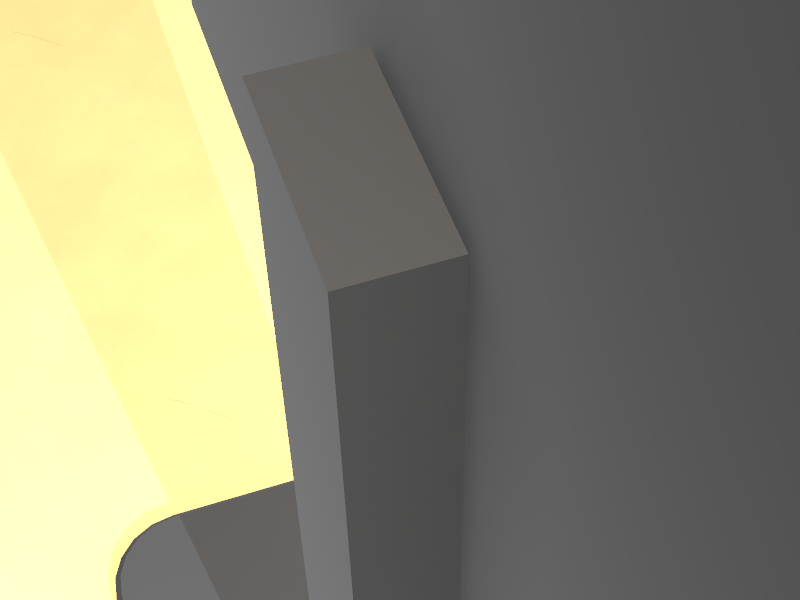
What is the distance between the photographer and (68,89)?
0.702 metres

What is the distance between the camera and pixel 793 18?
5.54 inches

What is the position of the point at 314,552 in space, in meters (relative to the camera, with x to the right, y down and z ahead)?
(-0.022, 0.064, 0.408)

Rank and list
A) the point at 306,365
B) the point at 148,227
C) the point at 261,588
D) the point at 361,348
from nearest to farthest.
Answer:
the point at 361,348 < the point at 306,365 < the point at 261,588 < the point at 148,227

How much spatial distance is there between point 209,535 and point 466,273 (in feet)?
0.971

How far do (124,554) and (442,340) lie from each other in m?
0.288

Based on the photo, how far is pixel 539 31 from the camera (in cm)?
20.9

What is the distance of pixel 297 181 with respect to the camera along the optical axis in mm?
284

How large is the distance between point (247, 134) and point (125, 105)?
7.03 inches

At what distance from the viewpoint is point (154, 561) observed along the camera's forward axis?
1.782 feet

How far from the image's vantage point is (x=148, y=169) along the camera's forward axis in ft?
2.201

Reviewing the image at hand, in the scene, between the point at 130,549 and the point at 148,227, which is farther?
the point at 148,227

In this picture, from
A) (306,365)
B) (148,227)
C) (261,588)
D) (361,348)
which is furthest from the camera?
(148,227)

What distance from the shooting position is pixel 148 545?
1.795 feet

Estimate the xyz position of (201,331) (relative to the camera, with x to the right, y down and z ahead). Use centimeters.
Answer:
(-7.6, 1.2, 61.7)

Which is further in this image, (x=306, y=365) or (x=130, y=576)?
(x=130, y=576)

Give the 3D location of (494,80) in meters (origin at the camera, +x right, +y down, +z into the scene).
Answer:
(0.014, -0.032, 0.235)

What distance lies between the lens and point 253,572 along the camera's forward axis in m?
0.540

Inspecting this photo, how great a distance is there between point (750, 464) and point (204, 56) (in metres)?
0.564

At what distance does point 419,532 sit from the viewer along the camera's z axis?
339 mm

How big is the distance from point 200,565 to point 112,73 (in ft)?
0.848

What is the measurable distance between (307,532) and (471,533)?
81mm

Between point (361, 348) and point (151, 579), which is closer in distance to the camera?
point (361, 348)
